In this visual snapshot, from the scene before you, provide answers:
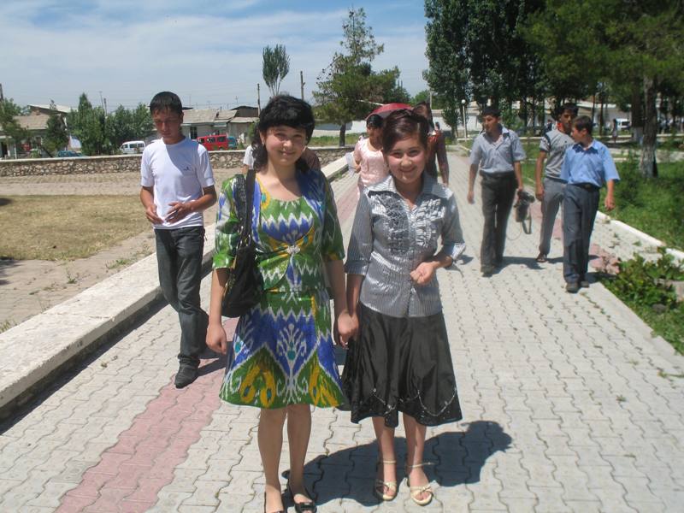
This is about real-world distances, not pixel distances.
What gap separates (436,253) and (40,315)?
3978mm

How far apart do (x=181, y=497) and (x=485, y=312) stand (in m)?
4.06

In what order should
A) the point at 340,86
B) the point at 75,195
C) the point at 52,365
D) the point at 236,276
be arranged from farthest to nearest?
1. the point at 340,86
2. the point at 75,195
3. the point at 52,365
4. the point at 236,276

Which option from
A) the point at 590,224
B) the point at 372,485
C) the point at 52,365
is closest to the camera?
the point at 372,485

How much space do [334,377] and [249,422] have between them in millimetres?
1395

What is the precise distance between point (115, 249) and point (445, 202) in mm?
8652

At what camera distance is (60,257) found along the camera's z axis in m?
10.3

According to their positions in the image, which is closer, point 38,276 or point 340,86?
point 38,276

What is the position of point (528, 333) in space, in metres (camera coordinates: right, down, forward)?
(1.60, 0.66, 6.16)

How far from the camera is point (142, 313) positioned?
668 centimetres

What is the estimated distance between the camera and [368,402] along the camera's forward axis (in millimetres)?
3338

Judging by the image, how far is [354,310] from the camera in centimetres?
332

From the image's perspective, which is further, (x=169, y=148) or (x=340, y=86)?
(x=340, y=86)

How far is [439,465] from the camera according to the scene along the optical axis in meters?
3.82

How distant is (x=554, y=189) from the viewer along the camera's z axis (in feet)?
27.1

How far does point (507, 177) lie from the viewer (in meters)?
8.11

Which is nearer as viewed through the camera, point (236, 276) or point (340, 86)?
point (236, 276)

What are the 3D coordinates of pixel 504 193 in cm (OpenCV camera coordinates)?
(184, -71, 816)

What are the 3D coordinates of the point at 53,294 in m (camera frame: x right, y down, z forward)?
(-3.19, 0.42, 7.95)

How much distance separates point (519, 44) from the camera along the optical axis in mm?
36688

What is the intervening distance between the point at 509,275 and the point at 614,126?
1723 inches

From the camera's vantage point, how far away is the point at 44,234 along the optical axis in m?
12.7

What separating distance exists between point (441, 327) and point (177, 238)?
7.59ft
